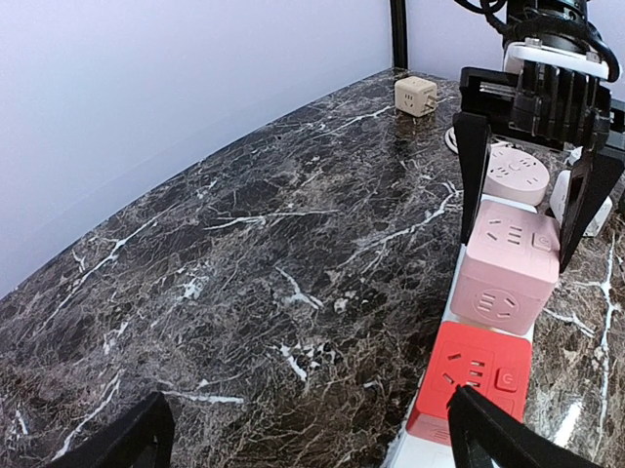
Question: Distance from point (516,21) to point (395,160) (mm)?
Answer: Around 318mm.

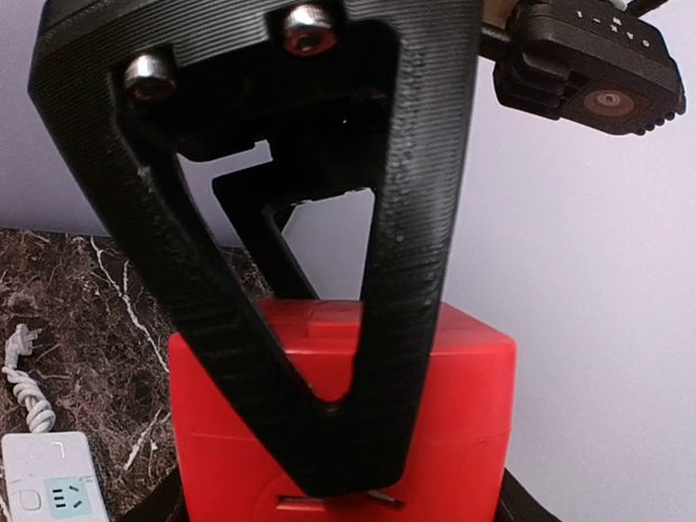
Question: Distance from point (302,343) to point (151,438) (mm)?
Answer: Around 359mm.

